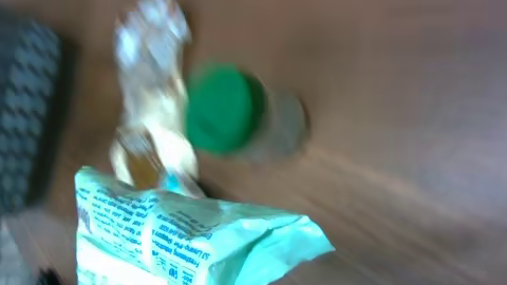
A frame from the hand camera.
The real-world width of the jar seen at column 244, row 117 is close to six centimetres.
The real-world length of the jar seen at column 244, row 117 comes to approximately nine centimetres.
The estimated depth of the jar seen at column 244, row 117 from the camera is twenty-two centimetres.
